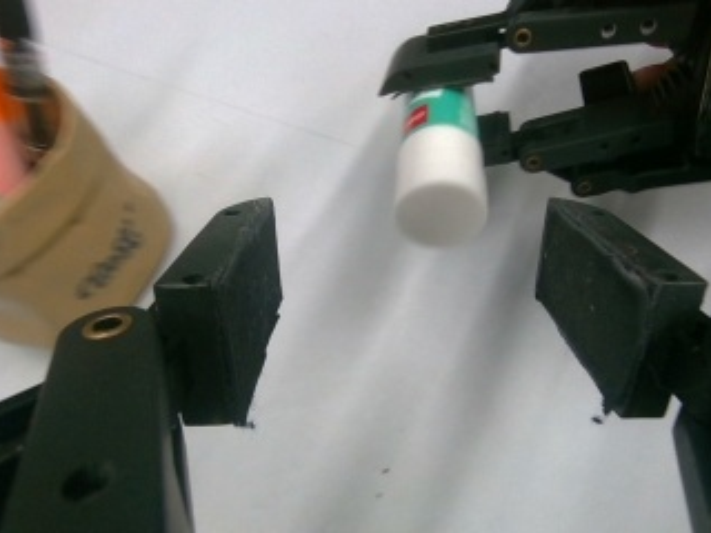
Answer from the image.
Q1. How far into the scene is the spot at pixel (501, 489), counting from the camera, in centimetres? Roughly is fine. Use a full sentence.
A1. The spot at pixel (501, 489) is at a depth of 17 centimetres.

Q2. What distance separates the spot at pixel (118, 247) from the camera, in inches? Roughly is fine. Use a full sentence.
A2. From the lens, the spot at pixel (118, 247) is about 7 inches away.

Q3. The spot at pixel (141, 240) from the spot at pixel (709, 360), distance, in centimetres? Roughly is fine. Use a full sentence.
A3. The Euclidean distance from the spot at pixel (141, 240) to the spot at pixel (709, 360) measures 19 centimetres.

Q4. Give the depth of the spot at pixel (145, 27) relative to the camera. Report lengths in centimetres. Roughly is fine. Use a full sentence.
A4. Seen from the camera, the spot at pixel (145, 27) lies at a depth of 30 centimetres.

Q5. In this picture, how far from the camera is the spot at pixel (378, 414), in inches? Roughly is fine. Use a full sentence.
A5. The distance between the lens and the spot at pixel (378, 414) is 7 inches.

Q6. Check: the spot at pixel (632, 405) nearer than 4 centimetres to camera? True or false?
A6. false

